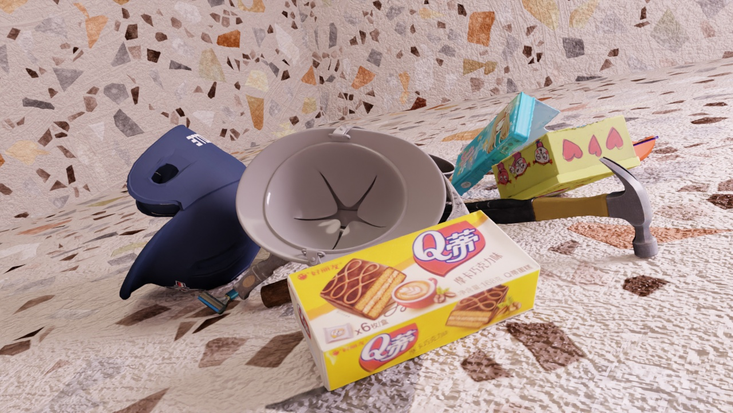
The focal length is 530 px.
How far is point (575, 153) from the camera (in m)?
0.745
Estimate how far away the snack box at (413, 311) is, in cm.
53.5
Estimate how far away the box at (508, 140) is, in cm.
95.1
